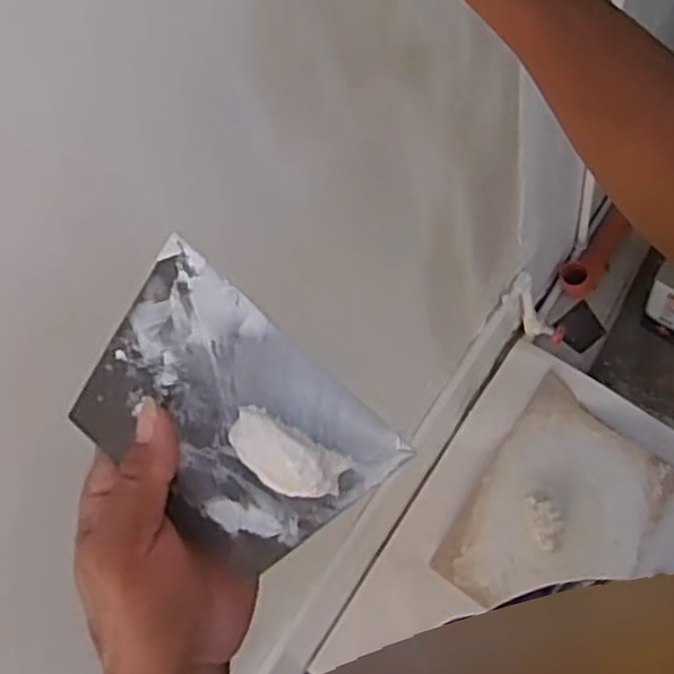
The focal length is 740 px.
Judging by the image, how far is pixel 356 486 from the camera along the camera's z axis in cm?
36.3

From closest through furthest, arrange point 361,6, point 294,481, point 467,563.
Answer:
point 294,481 < point 361,6 < point 467,563

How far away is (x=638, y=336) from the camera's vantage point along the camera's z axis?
1.527 metres

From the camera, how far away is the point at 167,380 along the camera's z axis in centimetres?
37.4

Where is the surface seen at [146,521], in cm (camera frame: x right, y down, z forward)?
(-7.9, 7.7, 36.0)

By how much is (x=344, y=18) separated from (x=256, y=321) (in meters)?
0.277

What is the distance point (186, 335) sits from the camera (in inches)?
14.54

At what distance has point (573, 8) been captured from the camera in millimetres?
334

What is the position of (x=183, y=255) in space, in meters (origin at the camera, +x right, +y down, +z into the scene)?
(-0.070, -0.040, 0.364)

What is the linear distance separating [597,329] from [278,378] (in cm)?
135.8

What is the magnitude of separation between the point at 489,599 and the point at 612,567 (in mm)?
237

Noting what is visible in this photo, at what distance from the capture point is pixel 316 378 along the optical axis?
35.8cm

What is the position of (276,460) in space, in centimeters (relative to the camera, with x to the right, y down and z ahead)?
(-2.4, 5.3, 35.4)

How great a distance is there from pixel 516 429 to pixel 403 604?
38.2 cm

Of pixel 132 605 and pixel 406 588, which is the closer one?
pixel 132 605

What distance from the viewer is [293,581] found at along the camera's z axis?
1279 mm

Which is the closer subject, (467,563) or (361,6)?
(361,6)

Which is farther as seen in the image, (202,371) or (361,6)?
(361,6)

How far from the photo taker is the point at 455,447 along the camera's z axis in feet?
4.945

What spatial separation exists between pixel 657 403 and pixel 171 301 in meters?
1.403

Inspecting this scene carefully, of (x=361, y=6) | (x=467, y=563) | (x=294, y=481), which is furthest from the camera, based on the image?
(x=467, y=563)

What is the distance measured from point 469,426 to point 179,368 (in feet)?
3.992

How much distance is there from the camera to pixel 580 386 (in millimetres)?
1504
